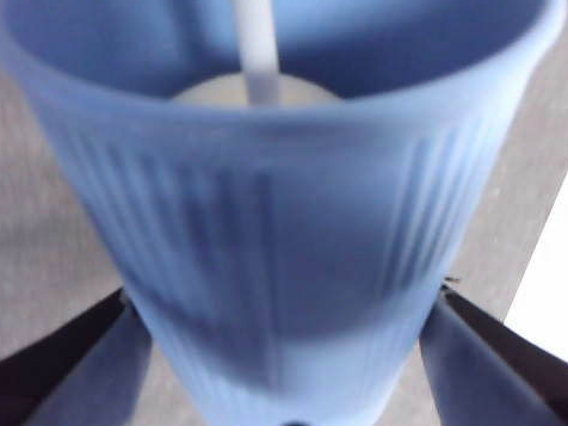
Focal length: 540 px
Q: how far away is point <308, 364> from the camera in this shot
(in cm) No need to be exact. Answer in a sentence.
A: Point <308, 364> has a depth from the camera of 9 cm.
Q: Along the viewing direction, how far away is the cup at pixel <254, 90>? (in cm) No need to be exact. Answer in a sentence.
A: The cup at pixel <254, 90> lies at roughly 10 cm from the camera.
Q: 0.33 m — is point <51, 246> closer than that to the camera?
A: Yep.
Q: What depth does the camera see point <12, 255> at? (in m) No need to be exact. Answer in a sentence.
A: Point <12, 255> appears at a camera distance of 0.21 m.
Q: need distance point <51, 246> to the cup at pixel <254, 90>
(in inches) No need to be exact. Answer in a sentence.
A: Measured point to point, point <51, 246> and the cup at pixel <254, 90> are 6 in apart.
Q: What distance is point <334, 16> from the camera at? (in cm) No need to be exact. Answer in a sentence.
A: Looking through the camera, point <334, 16> is about 12 cm away.
